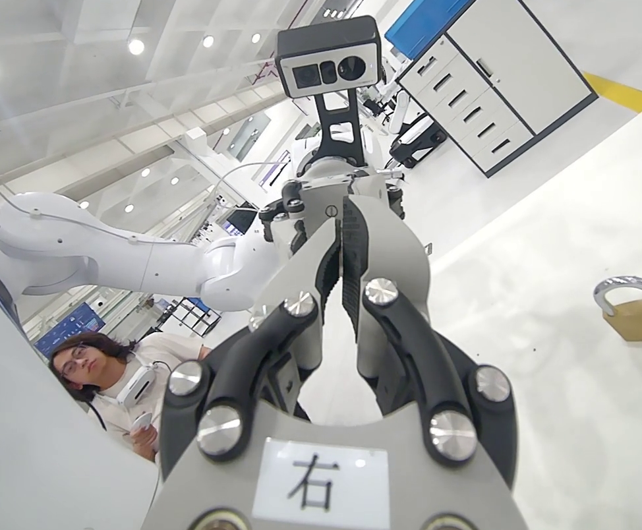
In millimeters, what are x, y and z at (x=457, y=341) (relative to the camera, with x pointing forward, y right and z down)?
(368, 157, 87)

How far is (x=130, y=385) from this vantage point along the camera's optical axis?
1.342 meters

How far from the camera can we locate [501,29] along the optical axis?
58.05 inches

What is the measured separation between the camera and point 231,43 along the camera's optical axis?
466.5cm

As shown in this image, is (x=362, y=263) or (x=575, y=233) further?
(x=575, y=233)

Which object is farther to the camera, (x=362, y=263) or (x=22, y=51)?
(x=22, y=51)

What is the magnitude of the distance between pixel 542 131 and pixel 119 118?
4.851m

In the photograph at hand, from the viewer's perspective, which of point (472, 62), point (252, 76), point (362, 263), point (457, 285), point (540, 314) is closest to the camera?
point (362, 263)

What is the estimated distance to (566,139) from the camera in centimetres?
158.2

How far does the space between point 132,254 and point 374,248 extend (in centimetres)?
46.8

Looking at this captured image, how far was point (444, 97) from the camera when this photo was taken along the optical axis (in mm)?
1770

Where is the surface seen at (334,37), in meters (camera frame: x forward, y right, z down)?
(0.165, 0.009, -0.131)

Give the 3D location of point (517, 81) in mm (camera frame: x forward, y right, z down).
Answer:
(1614, 1130, -1031)

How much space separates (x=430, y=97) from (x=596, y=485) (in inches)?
80.49

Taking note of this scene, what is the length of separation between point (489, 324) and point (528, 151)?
200.7 cm

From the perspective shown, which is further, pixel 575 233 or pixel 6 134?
pixel 6 134

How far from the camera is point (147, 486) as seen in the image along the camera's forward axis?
0.362 m

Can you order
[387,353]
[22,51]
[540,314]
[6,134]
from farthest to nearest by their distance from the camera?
[6,134], [22,51], [540,314], [387,353]

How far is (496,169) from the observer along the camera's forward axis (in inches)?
77.48

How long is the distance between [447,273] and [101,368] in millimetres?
1423

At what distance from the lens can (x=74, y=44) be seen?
271.0 centimetres

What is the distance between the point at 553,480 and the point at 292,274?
0.773 feet

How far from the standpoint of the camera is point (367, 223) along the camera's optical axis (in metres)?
0.106
